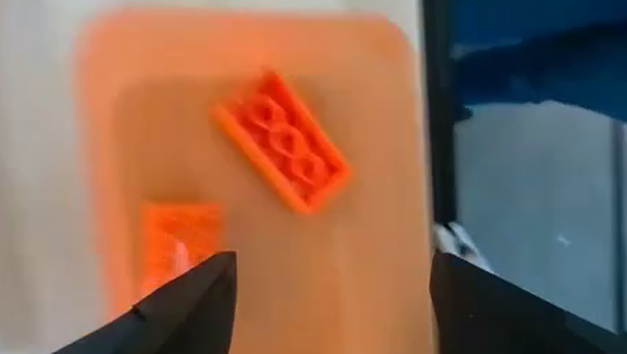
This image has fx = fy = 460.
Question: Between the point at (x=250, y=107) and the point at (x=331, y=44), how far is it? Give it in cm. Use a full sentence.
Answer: As the crow flies, the point at (x=331, y=44) to the point at (x=250, y=107) is 6.8 cm.

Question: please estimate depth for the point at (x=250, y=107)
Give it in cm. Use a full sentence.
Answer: The photo places the point at (x=250, y=107) at a depth of 20.7 cm.

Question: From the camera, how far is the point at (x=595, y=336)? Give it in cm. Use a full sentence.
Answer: Looking through the camera, the point at (x=595, y=336) is about 6.7 cm away.

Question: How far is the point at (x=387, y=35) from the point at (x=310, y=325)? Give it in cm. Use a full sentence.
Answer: Measured in 3D, the distance from the point at (x=387, y=35) to the point at (x=310, y=325) is 16.6 cm.

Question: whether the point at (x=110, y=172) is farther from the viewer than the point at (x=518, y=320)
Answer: Yes

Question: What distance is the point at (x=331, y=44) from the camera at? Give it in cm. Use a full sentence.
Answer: The z-distance from the camera to the point at (x=331, y=44) is 24.7 cm.

